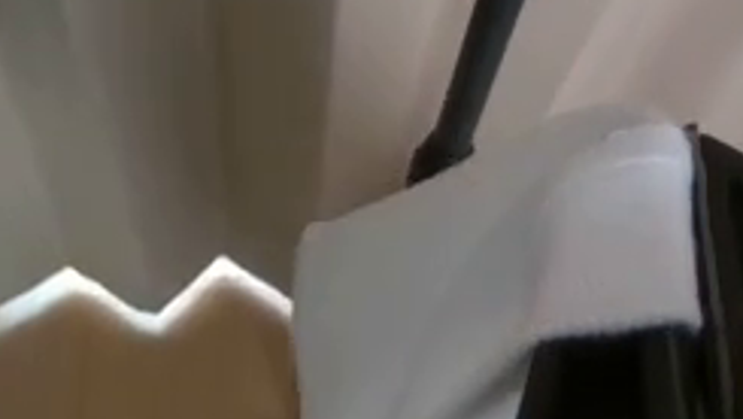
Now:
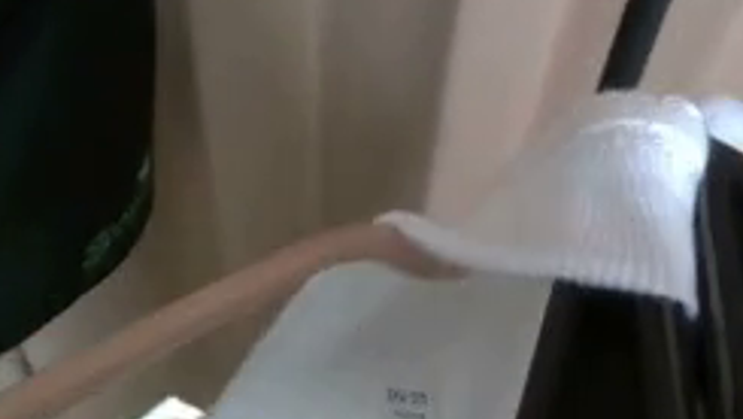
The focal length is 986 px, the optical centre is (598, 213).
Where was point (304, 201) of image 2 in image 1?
[194, 66]
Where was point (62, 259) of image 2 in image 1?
out of view
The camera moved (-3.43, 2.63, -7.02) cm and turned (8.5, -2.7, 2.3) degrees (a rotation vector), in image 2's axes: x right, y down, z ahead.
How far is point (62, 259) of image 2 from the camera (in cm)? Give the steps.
Match in image 1: out of view, so can't triangulate
Depth ≈ 65.7 cm
